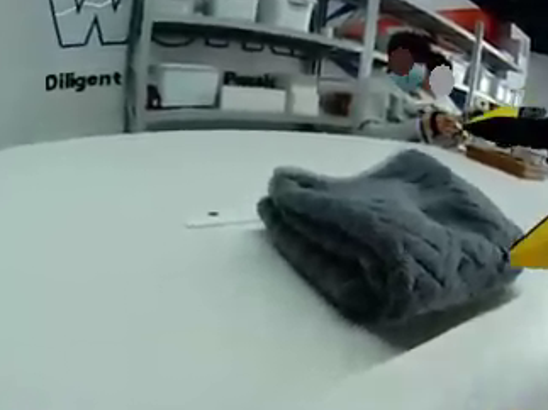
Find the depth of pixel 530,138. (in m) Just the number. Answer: 0.218
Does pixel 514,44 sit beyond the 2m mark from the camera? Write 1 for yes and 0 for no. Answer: 1
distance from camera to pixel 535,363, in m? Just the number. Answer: 0.172
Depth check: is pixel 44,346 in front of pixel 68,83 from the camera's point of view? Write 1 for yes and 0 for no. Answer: 1
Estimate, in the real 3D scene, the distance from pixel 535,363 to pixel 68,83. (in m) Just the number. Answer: 2.583
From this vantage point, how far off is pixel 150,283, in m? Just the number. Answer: 0.222
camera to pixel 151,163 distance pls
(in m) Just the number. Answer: 0.539
